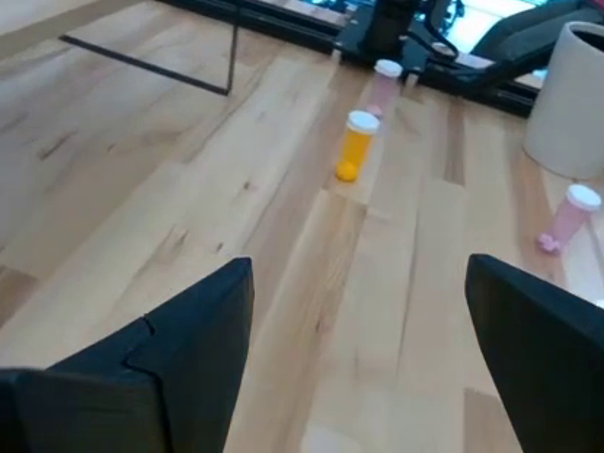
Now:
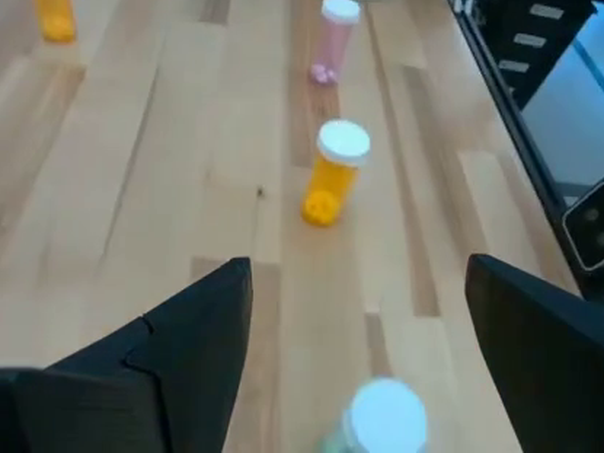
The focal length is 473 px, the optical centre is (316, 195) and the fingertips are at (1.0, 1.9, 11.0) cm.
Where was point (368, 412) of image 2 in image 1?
out of view
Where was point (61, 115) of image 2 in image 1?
[354, 242]
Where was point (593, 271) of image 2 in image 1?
out of view
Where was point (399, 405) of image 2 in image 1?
out of view
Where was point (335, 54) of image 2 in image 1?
[559, 229]
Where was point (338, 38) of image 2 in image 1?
[575, 219]
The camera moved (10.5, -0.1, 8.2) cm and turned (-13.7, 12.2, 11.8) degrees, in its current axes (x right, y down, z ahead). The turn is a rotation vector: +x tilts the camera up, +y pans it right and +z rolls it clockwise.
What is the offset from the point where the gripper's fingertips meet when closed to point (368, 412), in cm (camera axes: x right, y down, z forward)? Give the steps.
Match in image 1: out of view, so can't triangulate
Depth ≈ 15.3 cm
Right of the camera = (x − centre x) × depth ÷ focal length = (368 − 316) × 15.3 ÷ 473 = 1.7 cm
Down from the camera = (y − centre y) × depth ÷ focal length = (412 − 195) × 15.3 ÷ 473 = 7.0 cm
From the fingertips = (right, down, depth) − fingertips = (1.7, 7.0, 15.3) − (1.0, 1.9, 11.0) = (0.7, 5.1, 4.3) cm
Is that point where the fingertips would close? no
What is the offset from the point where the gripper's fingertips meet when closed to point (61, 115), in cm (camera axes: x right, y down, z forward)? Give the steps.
Match in image 1: (354, 242)
Lens distortion: small
Corrected for the turn = (354, 242) rotated by (13.7, -12.2, -11.8) degrees = (250, 130)
Disparity in x = 250 − 61 = 189 px
Pixels from centre = 250 − 316 = -66 px
Depth = (focal length × move right − pixels from centre × move ahead) ÷ disparity = (473 × 10.5 − (-66) × 8.2) ÷ 189 = (4966.5 − (-541.2)) ÷ 189 = 5507.7 ÷ 189 = 29.1 cm
Right of the camera ≈ -15.8 cm
Down from the camera ≈ -4.9 cm
From the fingertips = (right, down, depth) − fingertips = (-15.8, -4.9, 29.1) − (1.0, 1.9, 11.0) = (-16.8, -6.8, 18.1) cm
Is that point where the fingertips would close? no
